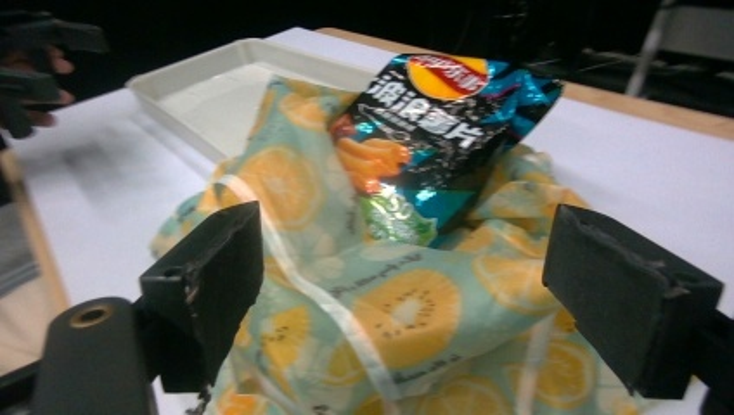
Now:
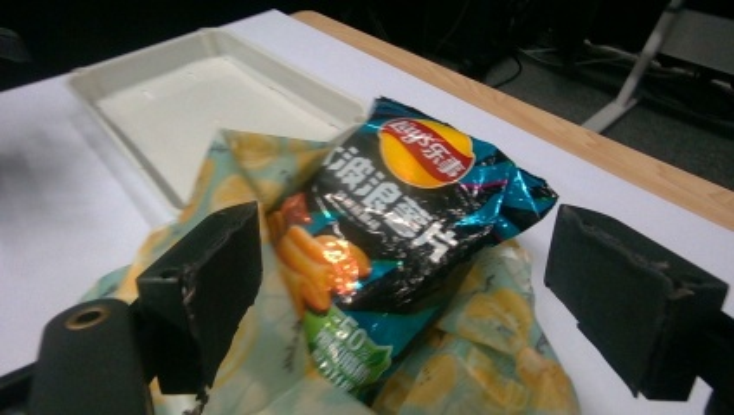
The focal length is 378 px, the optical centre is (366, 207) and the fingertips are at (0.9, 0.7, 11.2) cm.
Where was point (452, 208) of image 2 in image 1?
[475, 112]
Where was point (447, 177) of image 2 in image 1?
[468, 90]
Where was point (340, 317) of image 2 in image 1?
[389, 194]
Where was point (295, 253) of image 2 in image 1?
[346, 157]
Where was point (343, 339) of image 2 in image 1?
[394, 211]
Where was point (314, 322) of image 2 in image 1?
[367, 201]
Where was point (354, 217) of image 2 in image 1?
[392, 124]
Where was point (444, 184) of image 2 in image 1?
[465, 96]
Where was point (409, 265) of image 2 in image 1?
[443, 152]
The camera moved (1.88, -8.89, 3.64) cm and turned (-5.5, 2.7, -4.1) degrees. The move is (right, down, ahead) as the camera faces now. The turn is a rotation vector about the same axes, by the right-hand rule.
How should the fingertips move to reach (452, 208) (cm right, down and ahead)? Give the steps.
Same point in image 1: (475, 112)
Lens distortion: small
Without the rotation = (475, 112) rotated by (5.5, -2.7, 4.1) degrees = (467, 82)
Shift in y = 82 - 208 = -126 px
Pixels from centre = 82 - 207 = -125 px
Depth = (focal length * move down - pixels from centre * move ahead) / shift = (378 * (-8.89) - (-125) * 3.64) / (-126) = (-3360.42 - (-455)) / (-126) = -2905.42 / (-126) = 23.1 cm
Right of the camera = (x - centre x) * depth / focal length = (452 - 366) * 23.1 / 378 = 5.3 cm
Down from the camera = (y - centre y) * depth / focal length = (208 - 207) * 23.1 / 378 = 0.1 cm
From the fingertips = (right, down, depth) - fingertips = (5.3, 0.1, 23.1) - (0.9, 0.7, 11.2) = (4.4, -0.6, 11.9) cm
Between the fingers? no
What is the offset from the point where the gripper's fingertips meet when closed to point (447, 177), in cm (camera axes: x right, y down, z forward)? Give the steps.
Same point in image 1: (468, 90)
Lens distortion: small
Without the rotation = (468, 90) rotated by (5.5, -2.7, 4.1) degrees = (462, 58)
Shift in y = 58 - 177 = -119 px
Pixels from centre = 58 - 207 = -149 px
Depth = (focal length * move down - pixels from centre * move ahead) / shift = (378 * (-8.89) - (-149) * 3.64) / (-119) = (-3360.42 - (-542.36)) / (-119) = -2818.06 / (-119) = 23.7 cm
Right of the camera = (x - centre x) * depth / focal length = (447 - 366) * 23.7 / 378 = 5.1 cm
Down from the camera = (y - centre y) * depth / focal length = (177 - 207) * 23.7 / 378 = -1.9 cm
From the fingertips = (right, down, depth) - fingertips = (5.1, -1.9, 23.7) - (0.9, 0.7, 11.2) = (4.2, -2.6, 12.5) cm
Between the fingers? no
